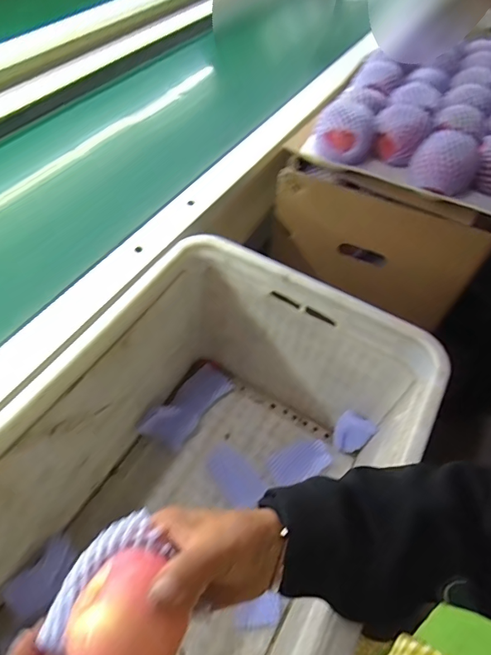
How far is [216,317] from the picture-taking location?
0.636 meters

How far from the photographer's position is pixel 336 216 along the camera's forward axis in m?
0.626

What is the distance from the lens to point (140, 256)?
507 millimetres

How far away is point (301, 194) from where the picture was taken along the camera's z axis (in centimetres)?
61.7

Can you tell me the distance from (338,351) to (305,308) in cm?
7.5

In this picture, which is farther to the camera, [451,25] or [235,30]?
[235,30]

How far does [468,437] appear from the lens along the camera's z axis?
149.8 cm

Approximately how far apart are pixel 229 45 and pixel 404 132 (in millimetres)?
1374

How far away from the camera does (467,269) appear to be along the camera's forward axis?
625 mm

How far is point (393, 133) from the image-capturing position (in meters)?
0.550

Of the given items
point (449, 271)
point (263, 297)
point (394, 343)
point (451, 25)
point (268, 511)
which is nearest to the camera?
point (268, 511)

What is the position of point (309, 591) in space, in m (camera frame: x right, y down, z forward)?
(0.045, 0.185, 0.299)

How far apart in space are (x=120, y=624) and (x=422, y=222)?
56.3cm

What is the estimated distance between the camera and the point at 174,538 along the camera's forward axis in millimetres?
270

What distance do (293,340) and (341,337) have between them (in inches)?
3.05

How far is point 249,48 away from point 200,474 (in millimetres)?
1606

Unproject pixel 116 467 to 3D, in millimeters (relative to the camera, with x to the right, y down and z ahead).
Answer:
(-189, 206, 627)

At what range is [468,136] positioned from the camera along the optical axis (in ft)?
1.748

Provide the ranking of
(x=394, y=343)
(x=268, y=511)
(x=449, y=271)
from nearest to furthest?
(x=268, y=511), (x=394, y=343), (x=449, y=271)

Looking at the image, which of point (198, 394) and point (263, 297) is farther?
point (198, 394)

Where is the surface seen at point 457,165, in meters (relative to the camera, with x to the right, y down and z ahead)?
(0.257, -0.196, 0.517)

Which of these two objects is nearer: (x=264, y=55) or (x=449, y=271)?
(x=449, y=271)

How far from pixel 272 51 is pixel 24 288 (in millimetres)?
1261
